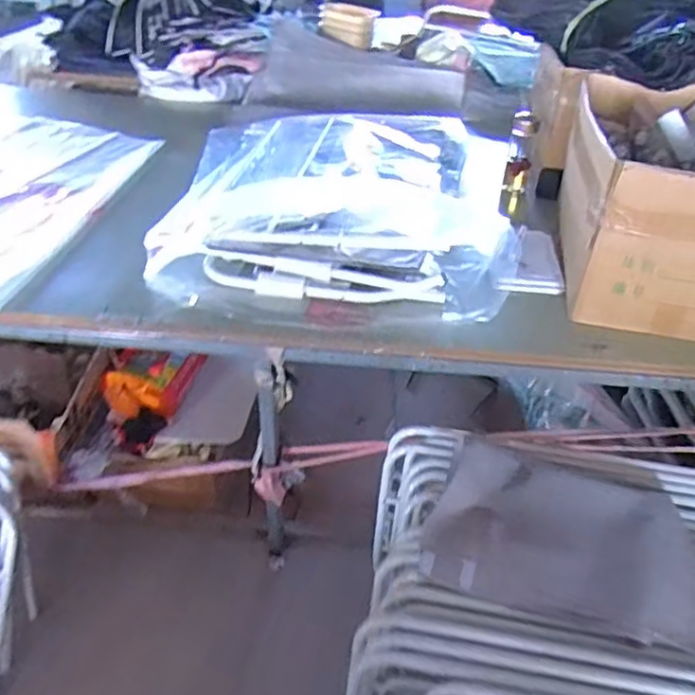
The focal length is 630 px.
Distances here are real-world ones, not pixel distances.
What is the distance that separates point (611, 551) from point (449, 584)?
287 mm

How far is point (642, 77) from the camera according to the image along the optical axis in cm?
136.8

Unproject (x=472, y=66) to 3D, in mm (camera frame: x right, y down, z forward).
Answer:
(419, -945, 2113)

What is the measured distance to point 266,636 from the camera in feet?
4.981

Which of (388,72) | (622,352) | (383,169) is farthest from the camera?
(388,72)

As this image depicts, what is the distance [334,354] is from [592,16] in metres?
1.100

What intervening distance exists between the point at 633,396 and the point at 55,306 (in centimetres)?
163.9

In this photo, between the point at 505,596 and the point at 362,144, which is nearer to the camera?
the point at 505,596

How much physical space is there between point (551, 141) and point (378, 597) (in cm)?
115.1

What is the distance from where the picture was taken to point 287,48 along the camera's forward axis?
2.084 m

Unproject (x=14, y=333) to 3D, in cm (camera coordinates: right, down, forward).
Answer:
(-61.2, -2.5, 115.4)

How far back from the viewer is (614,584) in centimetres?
106.4

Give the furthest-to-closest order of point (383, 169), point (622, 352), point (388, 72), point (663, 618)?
1. point (388, 72)
2. point (383, 169)
3. point (622, 352)
4. point (663, 618)

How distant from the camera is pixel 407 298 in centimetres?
121.3

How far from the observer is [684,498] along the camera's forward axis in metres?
1.244

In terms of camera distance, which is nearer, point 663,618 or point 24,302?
point 663,618

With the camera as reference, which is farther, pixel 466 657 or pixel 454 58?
pixel 454 58

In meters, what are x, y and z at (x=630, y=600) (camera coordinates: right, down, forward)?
(0.472, 0.423, 1.048)

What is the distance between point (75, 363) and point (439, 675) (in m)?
1.130

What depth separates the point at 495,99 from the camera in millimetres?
2068

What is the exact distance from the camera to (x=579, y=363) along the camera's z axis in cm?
115.4

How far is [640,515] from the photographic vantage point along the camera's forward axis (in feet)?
3.751

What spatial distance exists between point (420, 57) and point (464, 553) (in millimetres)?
1683
